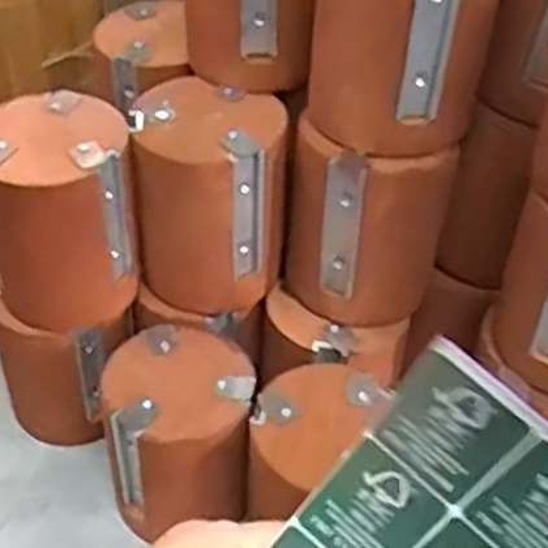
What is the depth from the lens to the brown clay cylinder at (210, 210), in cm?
47.7
